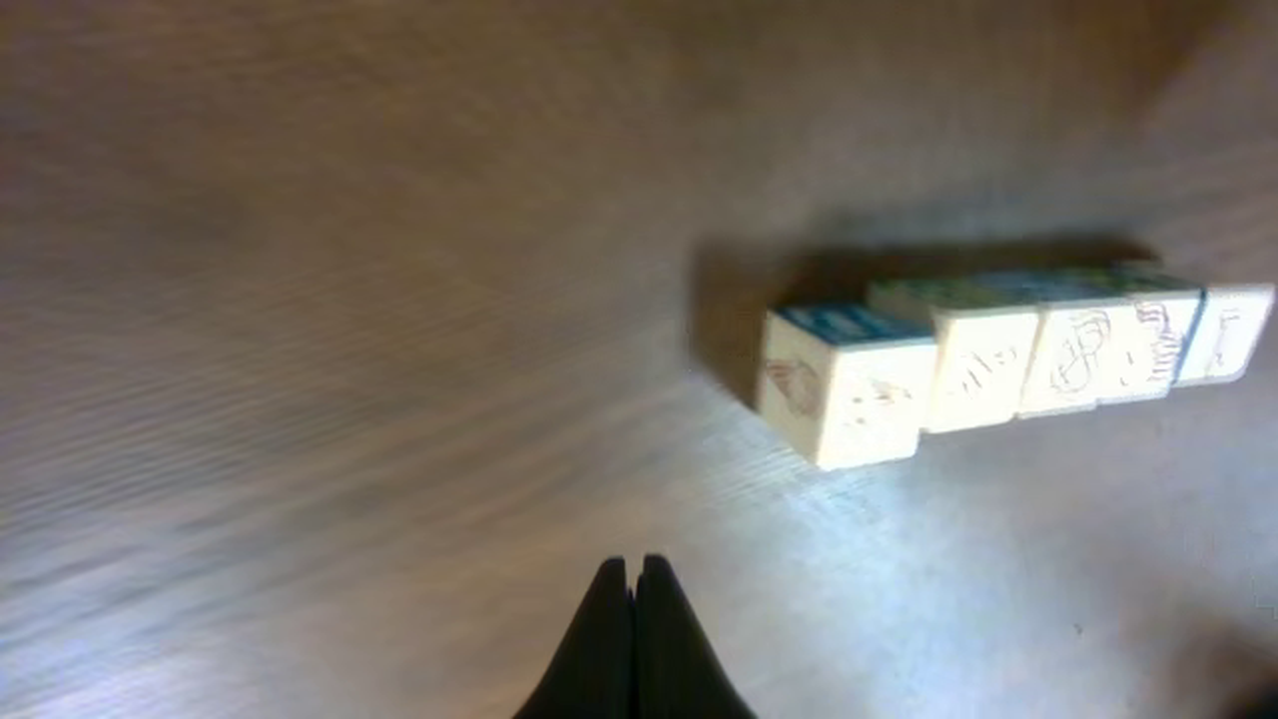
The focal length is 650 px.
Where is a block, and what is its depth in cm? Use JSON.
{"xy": [849, 360], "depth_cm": 14.7}
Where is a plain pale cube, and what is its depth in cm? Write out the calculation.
Location: (1231, 318)
Edge pixels: (1210, 383), (1243, 286)
Apparent span = √((1243 - 1210)² + (383 - 286)²) = 102 px
True span ≈ 3.0 cm
Distance from the camera = focal length · true span / apparent span = 650 · 3.0 / 102 = 19.1 cm
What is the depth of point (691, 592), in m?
0.197
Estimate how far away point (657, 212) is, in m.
0.151
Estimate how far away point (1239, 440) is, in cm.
26.8
